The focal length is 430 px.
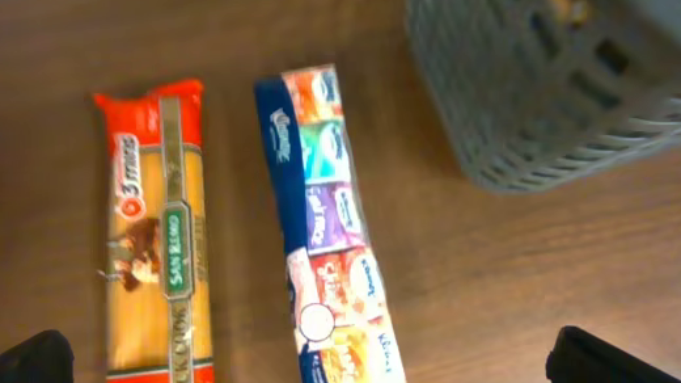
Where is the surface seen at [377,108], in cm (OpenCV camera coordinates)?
(3.7, -8.2, 42.3)

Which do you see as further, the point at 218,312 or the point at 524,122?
the point at 218,312

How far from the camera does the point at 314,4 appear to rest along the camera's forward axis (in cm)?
45.8

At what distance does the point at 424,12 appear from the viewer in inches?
13.95

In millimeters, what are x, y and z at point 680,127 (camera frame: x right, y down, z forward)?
(162, -30, 203)

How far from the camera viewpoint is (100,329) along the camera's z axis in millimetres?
356

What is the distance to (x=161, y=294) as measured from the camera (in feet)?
1.095

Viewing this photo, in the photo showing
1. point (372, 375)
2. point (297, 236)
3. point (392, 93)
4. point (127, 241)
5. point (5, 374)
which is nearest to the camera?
point (5, 374)

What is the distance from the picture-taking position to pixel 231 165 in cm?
40.2

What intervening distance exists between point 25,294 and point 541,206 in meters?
0.470

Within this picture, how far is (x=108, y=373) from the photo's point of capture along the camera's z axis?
32.3 centimetres

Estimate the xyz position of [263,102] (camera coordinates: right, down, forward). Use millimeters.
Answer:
(-64, -74, 358)

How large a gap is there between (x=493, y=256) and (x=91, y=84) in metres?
0.424

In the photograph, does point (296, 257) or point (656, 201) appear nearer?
point (296, 257)

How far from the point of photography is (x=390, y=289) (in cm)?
37.1

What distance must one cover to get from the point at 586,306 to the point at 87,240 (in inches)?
17.64

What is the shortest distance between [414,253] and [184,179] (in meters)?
0.211

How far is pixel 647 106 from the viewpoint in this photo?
6.97 inches

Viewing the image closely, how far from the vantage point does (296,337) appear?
30.7 centimetres

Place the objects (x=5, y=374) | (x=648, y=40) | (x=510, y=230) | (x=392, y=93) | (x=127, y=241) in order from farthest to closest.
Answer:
(x=392, y=93) → (x=510, y=230) → (x=127, y=241) → (x=648, y=40) → (x=5, y=374)

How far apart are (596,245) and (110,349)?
1.398ft

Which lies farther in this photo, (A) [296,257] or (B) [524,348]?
(B) [524,348]

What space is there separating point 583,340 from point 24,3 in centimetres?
58.1
